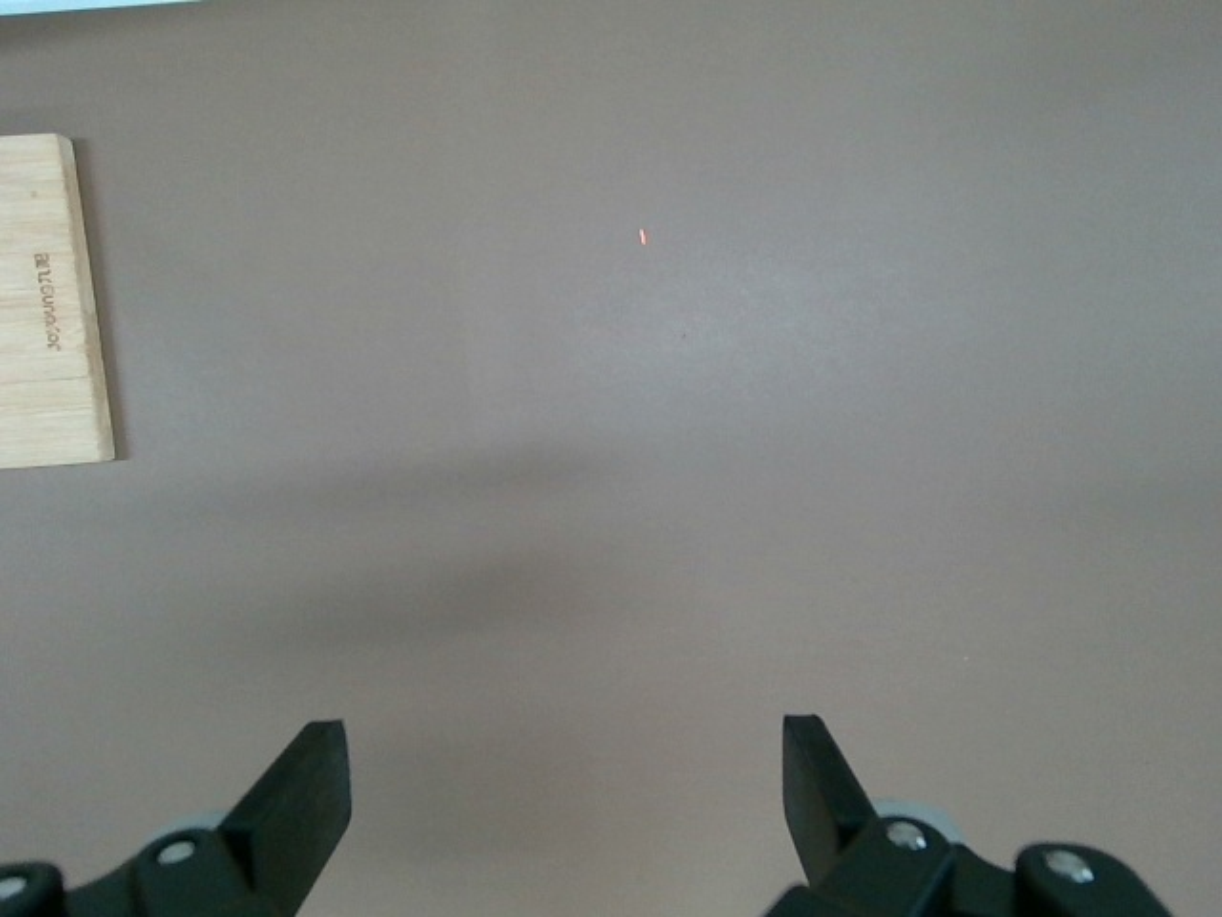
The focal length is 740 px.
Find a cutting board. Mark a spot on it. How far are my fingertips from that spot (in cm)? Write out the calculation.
Where the fingertips would meet: at (566, 730), depth ≈ 16.4 cm
Cutting board: at (52, 381), depth ≈ 54.2 cm
Ahead = object depth - fingertip depth = 54.2 - 16.4 = 37.8 cm
Right of the fingertips ≈ -40.6 cm
Down from the fingertips ≈ -11.9 cm
Distance = √(ahead² + right² + down²) = √(37.8² + (-40.6)² + (-11.9)²) = 56.7 cm
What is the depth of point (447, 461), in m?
0.565
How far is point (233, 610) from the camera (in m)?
0.577
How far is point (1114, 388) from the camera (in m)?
0.560
